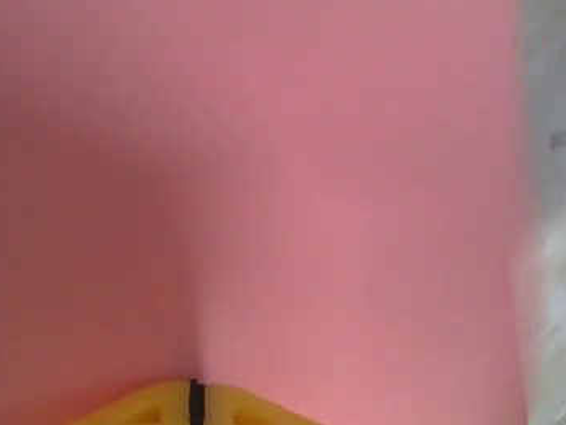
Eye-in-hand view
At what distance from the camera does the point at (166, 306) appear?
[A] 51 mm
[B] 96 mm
[B] 96 mm
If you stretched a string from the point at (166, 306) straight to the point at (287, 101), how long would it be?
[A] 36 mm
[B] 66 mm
[A] 36 mm
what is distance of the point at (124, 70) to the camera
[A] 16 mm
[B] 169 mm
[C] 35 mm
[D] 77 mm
[D] 77 mm
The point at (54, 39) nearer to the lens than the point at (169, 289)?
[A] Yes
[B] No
[A] Yes
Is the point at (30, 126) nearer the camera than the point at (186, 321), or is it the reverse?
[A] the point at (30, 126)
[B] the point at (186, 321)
[A] the point at (30, 126)
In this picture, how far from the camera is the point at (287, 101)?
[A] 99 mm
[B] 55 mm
[A] 99 mm
